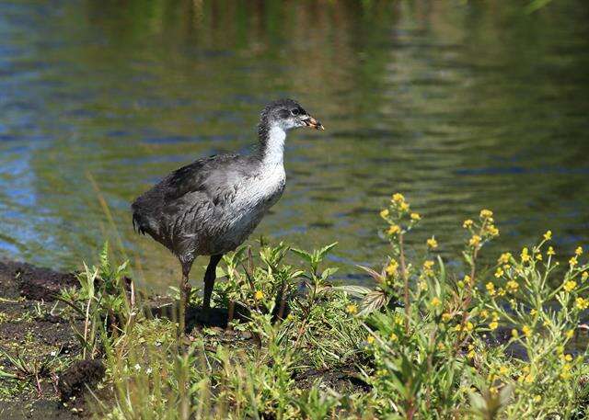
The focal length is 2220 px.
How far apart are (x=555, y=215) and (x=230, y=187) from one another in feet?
30.6

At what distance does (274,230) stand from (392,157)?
218 inches

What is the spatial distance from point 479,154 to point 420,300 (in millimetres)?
18020

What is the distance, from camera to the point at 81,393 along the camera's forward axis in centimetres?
1239

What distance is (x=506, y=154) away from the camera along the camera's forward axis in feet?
93.0

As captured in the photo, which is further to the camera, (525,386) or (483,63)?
(483,63)

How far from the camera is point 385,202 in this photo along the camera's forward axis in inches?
966

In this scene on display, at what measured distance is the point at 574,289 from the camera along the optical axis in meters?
12.1

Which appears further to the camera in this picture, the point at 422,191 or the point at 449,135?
the point at 449,135

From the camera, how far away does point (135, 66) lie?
39031mm

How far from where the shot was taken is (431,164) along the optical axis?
89.7 ft

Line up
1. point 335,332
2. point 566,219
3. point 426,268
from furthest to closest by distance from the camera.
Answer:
1. point 566,219
2. point 335,332
3. point 426,268

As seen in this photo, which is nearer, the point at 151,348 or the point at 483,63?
the point at 151,348

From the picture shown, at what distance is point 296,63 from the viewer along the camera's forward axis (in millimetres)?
39187

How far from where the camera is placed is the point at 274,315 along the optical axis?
576 inches

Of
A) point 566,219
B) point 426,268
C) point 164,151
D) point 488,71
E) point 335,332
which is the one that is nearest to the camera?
point 426,268

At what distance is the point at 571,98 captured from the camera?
3419cm

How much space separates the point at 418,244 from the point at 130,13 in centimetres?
2809

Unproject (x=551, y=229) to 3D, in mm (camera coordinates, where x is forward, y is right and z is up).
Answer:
(22625, 2621, -197)

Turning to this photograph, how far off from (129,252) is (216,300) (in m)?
6.21

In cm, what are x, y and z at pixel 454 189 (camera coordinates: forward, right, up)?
(2536, 182, 23)

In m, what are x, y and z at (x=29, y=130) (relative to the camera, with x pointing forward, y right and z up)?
(31.20, -3.72, 1.11)

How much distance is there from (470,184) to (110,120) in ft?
26.4
